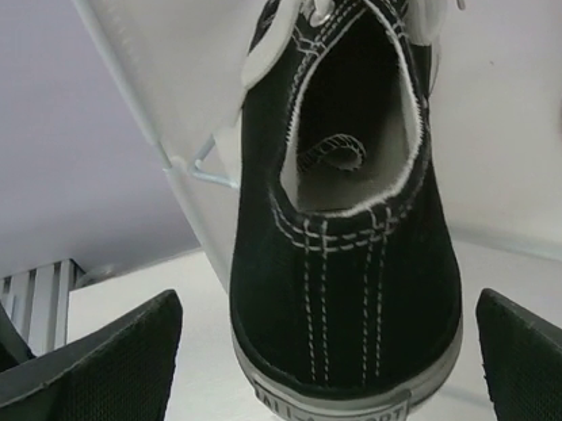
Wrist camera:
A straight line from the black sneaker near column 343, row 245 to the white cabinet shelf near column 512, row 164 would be fourteen centimetres long.
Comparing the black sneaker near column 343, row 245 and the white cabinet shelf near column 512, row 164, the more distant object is the white cabinet shelf.
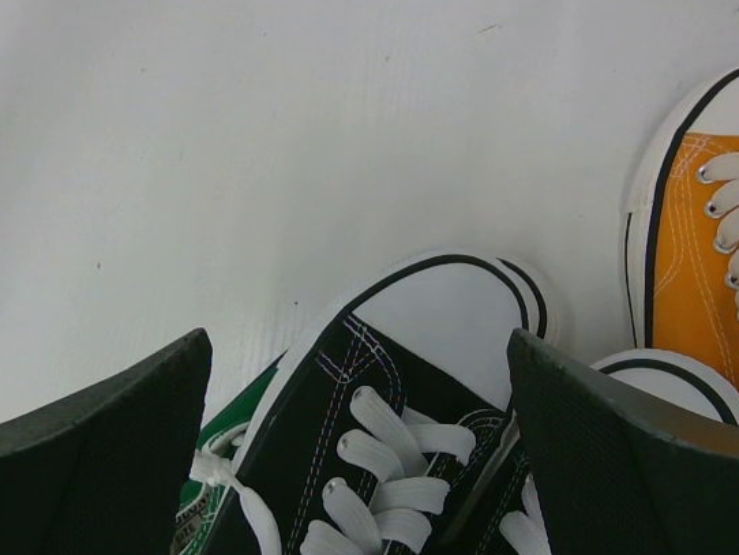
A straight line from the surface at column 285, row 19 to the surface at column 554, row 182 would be twenty centimetres long.
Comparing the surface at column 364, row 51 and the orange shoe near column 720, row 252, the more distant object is the surface at column 364, row 51.
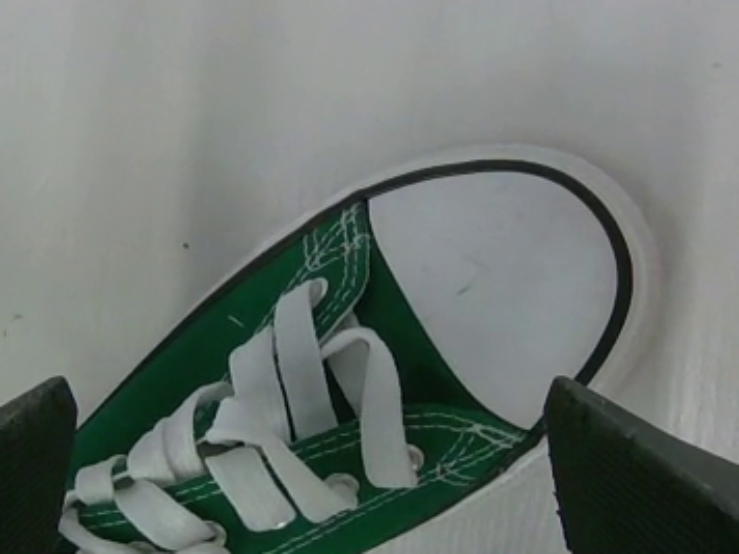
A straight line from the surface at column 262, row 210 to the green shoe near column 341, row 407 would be eight centimetres long.
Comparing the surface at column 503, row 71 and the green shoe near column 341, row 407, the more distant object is the surface at column 503, row 71.
